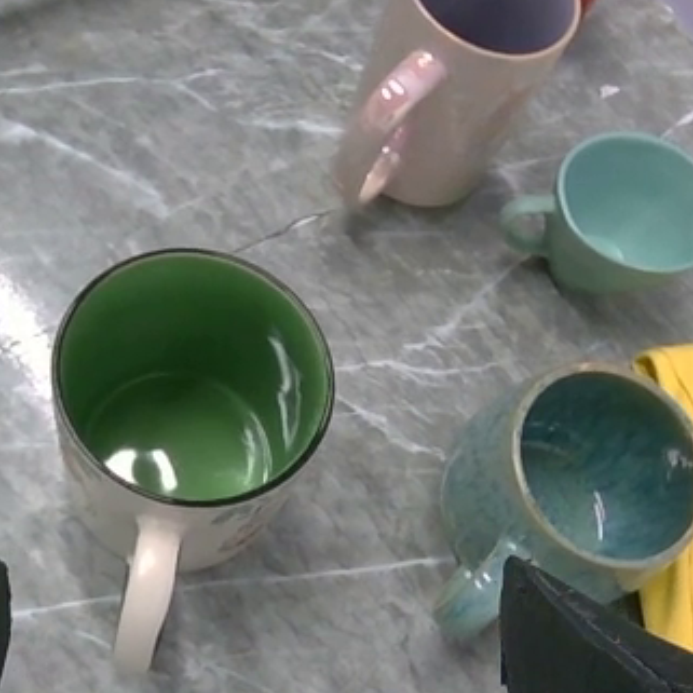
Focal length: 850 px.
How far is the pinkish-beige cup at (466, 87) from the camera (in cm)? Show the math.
True span ~ 7.8 cm
Edge pixels: (370, 56), (522, 106)
Span in the image = sqrt((522 - 370)**2 + (106 - 56)**2) = 160 px
Distance = focal length * true span / span in the image = 850 * 7.8 / 160 = 41.4 cm
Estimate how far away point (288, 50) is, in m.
0.50
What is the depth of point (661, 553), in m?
0.34
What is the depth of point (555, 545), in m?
0.34
